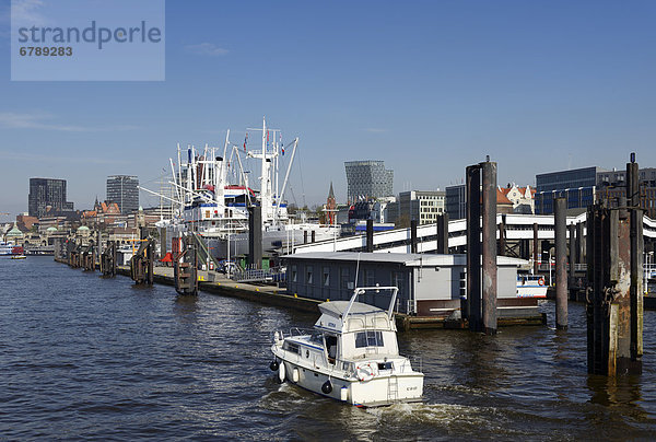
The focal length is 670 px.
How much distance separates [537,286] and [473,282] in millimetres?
12706

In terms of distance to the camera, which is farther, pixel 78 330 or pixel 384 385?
pixel 78 330

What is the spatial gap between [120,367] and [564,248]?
30.4m

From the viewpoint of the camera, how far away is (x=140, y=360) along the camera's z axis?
38219 mm

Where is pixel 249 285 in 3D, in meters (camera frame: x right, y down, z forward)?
(-9.19, 7.52, 78.75)

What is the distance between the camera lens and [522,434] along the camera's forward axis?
77.4 feet

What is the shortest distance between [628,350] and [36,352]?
33303 millimetres

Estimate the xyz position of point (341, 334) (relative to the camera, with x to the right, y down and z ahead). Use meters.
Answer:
(0.55, 4.56, 26.97)

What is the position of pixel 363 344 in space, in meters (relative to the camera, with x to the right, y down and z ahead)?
(1.44, 5.00, 27.22)

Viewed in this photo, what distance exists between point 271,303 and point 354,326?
3708 centimetres

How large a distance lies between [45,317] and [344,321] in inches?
1575

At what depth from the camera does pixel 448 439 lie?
23141 millimetres

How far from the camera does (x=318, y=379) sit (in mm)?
27672

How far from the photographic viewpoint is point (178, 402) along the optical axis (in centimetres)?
2908

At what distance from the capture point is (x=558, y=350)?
38750 millimetres

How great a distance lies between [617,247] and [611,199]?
289 centimetres

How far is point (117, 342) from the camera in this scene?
44.2 meters

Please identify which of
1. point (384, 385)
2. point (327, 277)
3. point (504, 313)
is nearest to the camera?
point (384, 385)

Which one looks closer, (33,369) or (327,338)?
(327,338)

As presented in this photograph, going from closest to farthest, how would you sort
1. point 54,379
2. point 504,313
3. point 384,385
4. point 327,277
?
point 384,385
point 54,379
point 504,313
point 327,277

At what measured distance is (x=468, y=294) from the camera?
44.0 meters

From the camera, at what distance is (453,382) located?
31000 millimetres

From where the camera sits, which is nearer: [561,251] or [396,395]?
[396,395]
